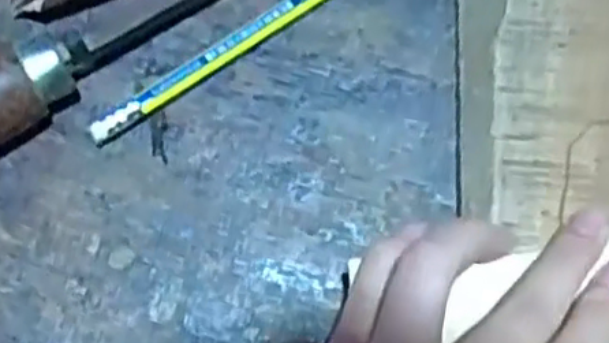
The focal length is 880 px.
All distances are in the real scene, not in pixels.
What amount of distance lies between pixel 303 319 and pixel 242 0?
117 mm

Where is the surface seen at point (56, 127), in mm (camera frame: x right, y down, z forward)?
(-87, -15, 310)

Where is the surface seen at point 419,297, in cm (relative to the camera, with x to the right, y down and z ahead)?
(3.0, 3.3, 23.0)

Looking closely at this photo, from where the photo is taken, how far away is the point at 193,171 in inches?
12.10

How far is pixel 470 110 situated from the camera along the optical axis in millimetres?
301

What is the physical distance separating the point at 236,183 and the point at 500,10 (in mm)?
107

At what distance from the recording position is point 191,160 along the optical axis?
308 mm

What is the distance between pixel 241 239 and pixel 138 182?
1.62 inches

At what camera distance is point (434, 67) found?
31.8 cm

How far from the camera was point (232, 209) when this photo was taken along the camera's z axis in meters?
0.303

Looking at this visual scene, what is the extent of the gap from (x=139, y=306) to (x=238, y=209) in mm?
47

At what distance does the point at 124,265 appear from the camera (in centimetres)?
29.8

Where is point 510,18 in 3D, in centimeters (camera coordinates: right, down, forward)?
(6.9, -5.1, 30.4)

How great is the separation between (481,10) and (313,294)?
0.371 ft

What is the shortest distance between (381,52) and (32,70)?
0.120m

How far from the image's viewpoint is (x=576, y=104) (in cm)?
29.7

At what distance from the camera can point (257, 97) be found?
0.315m

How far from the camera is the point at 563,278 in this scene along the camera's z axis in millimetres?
254
